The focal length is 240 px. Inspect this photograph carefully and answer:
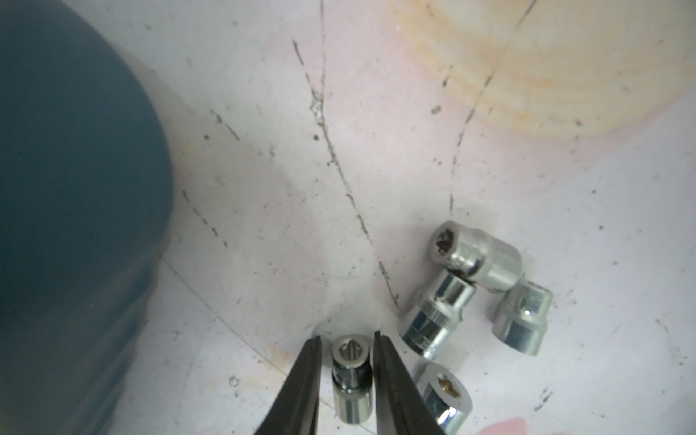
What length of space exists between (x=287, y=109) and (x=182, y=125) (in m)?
0.031

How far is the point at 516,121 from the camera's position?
0.275 feet

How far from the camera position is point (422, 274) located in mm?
95

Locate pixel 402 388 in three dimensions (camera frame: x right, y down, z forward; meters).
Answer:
(0.016, 0.045, 0.067)

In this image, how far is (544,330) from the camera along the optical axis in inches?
3.60

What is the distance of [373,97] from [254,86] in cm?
3.6

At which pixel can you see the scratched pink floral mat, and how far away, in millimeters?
[339, 113], 77 millimeters

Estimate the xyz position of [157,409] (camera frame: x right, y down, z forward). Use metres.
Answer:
(-0.075, 0.074, 0.098)

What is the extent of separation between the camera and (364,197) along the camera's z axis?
3.33 inches

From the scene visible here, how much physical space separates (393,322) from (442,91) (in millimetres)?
82

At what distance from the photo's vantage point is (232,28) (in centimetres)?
6.8

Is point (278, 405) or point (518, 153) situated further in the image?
point (518, 153)

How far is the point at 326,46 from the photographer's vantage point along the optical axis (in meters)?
0.072

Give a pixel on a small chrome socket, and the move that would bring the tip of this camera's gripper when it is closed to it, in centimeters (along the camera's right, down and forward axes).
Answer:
(352, 380), offset (0.2, 0.5, -0.8)

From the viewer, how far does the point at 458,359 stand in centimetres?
10.9

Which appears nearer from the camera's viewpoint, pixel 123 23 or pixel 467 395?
pixel 123 23

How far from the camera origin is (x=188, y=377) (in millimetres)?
96

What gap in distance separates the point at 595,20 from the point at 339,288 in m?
0.119
